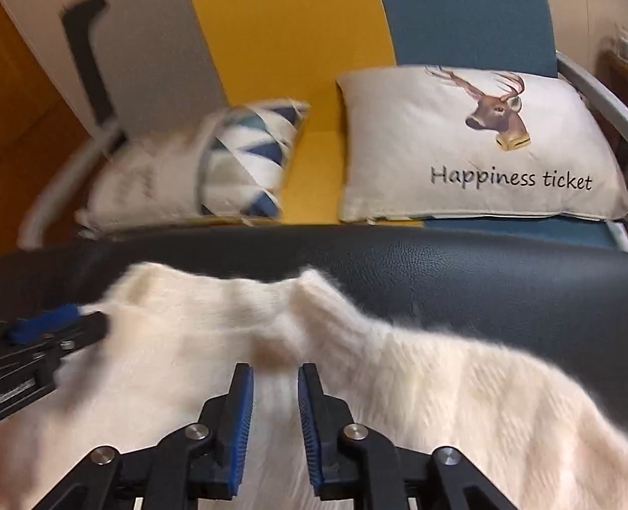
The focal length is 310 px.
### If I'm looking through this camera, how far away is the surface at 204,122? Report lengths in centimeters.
57.5 centimeters

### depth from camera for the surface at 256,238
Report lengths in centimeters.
21.2 centimeters

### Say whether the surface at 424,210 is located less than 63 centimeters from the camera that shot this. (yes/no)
yes

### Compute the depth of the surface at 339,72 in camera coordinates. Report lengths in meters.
0.557 meters

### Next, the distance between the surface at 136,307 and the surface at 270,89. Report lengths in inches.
23.4 inches

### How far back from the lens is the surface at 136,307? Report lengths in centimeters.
17.3 centimeters

